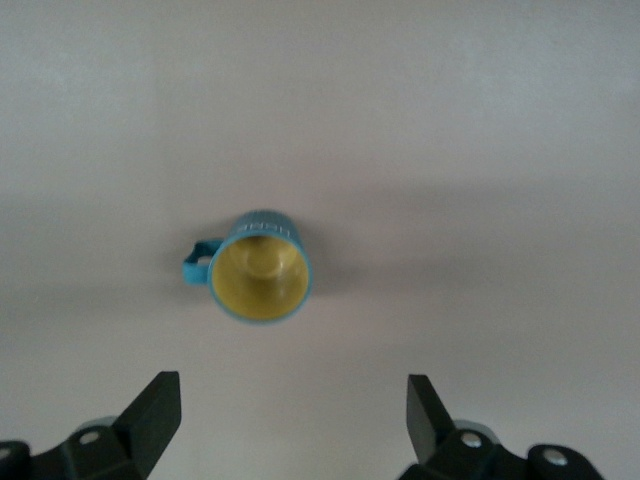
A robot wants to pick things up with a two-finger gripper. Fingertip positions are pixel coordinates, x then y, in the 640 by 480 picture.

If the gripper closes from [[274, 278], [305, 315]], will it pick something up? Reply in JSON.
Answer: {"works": true}

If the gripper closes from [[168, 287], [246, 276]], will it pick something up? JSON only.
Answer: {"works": true}

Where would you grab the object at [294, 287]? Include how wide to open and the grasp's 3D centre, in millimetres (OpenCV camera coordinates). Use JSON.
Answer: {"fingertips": [[219, 223], [240, 248]], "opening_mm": 28, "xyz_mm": [-80, -5, 335]}

